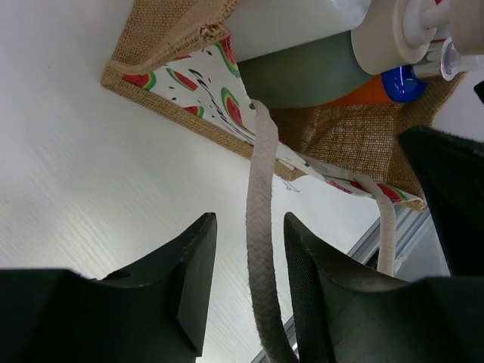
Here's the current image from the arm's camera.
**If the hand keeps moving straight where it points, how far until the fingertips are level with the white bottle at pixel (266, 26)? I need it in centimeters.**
8.4 cm from the fingertips.

